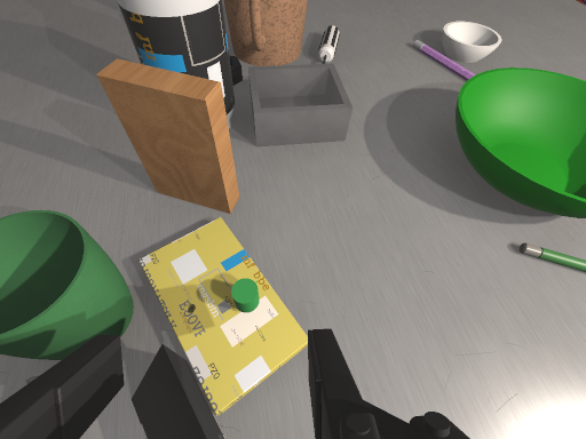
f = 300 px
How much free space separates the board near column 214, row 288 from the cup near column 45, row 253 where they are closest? approx. 1.1 cm
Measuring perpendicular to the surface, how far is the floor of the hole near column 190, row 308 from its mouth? approx. 0.7 cm
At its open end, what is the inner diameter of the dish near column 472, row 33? approx. 6.1 cm
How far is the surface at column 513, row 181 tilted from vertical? approx. 21°
